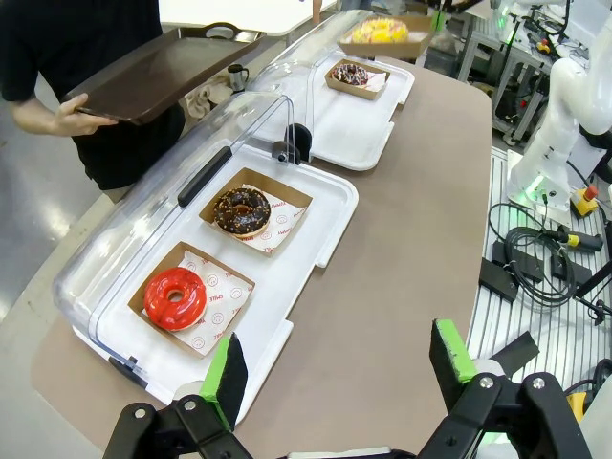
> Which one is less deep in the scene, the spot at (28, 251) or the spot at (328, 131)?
Pretty sure it's the spot at (328, 131).
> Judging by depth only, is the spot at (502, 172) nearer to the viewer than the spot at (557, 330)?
no
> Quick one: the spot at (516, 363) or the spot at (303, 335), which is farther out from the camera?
That would be the spot at (516, 363).
